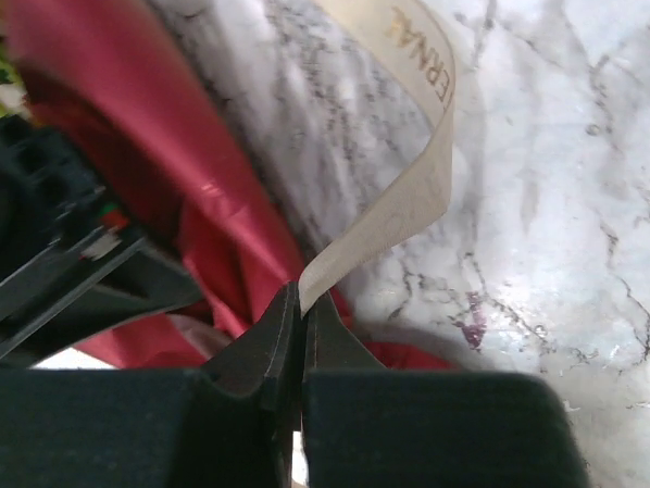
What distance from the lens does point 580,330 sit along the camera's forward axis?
6.47 inches

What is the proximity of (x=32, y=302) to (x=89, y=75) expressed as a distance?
75 millimetres

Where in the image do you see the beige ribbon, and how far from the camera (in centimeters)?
(409, 196), 15.6 centimeters

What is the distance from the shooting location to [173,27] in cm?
20.4

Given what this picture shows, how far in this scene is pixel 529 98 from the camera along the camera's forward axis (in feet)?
0.488

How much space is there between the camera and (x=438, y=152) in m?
0.161

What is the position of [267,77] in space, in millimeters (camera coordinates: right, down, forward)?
(-26, -75, 191)

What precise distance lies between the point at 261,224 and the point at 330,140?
0.054 metres

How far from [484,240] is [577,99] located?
0.195 feet

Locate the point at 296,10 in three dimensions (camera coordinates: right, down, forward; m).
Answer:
(-0.012, -0.097, 0.176)

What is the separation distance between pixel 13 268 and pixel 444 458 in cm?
13.1

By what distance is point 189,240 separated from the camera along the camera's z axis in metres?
0.176

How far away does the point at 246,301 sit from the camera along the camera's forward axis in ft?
0.605

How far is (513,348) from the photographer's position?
178 mm

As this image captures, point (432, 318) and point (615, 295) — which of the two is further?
point (432, 318)

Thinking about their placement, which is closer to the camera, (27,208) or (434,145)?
(27,208)

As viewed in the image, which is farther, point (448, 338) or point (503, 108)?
point (448, 338)

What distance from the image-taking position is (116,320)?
0.599ft
